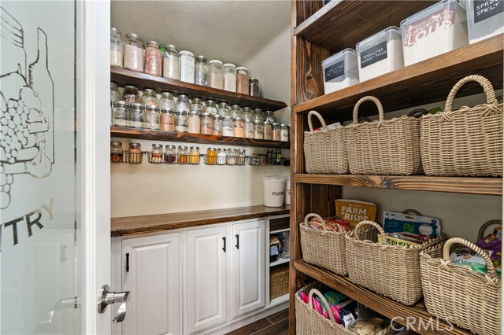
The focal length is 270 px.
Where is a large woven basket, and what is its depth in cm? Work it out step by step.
Pixel: (464, 136)
Edge pixels: (436, 174), (494, 93)
Apparent size = √((494 - 436)² + (174 - 93)²) = 100 px
Actual size ≈ 32.1 cm
Distance from the camera = focal length · actual size / apparent size = 270 · 32.1 / 100 = 86.7 cm
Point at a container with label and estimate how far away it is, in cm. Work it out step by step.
Pixel: (379, 53)
Edge pixels: (359, 79), (400, 32)
Apparent size = √((400 - 359)² + (79 - 32)²) = 62 px
Actual size ≈ 25.8 cm
Distance from the camera = focal length · actual size / apparent size = 270 · 25.8 / 62 = 112.4 cm
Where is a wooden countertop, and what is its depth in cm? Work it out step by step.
Pixel: (189, 219)
Edge pixels: (110, 227), (290, 207)
Apparent size = √((290 - 110)² + (227 - 207)²) = 181 px
Actual size ≈ 133.9 cm
Distance from the camera = focal length · actual size / apparent size = 270 · 133.9 / 181 = 199.7 cm
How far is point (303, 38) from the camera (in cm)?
145.1
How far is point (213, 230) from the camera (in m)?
2.04
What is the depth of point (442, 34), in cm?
93.2
